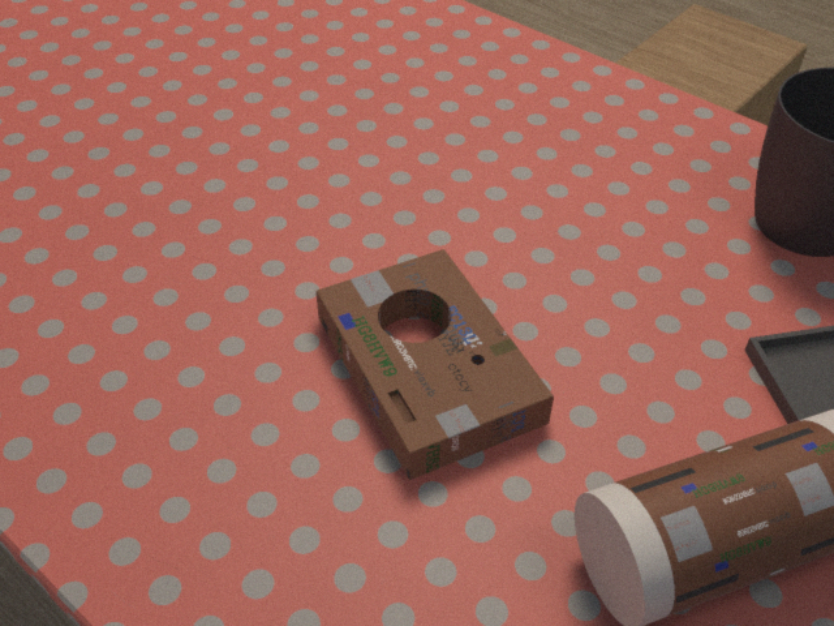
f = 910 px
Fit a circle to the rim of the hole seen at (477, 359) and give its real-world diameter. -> ~0.8 cm
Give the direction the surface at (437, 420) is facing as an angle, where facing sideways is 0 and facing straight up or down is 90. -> ~90 degrees
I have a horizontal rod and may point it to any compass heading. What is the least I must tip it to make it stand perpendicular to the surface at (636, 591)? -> ~1 degree
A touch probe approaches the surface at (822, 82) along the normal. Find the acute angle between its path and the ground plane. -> ~0 degrees
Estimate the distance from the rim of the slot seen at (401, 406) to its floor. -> ~0.4 cm
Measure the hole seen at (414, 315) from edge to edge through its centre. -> ~4.4 cm
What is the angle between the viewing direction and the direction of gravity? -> ~44 degrees
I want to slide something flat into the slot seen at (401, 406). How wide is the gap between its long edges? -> ~0.7 cm
